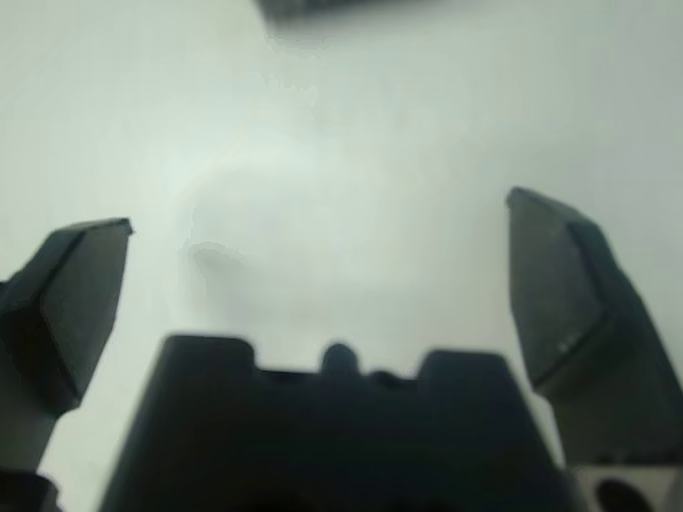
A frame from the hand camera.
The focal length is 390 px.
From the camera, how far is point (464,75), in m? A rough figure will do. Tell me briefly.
The z-distance from the camera to point (464,75) is 0.12 m.
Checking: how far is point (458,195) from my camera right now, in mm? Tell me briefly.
From where the picture was taken, point (458,195) is about 119 mm away.
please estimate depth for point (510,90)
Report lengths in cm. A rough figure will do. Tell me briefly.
From the lens, point (510,90) is about 12 cm away.
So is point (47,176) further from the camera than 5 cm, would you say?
yes
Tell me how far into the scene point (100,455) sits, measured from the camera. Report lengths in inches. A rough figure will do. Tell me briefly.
Relative to the camera, point (100,455) sits at a depth of 5 in.
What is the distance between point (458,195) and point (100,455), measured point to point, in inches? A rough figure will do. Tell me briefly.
The distance from point (458,195) to point (100,455) is 6 in.
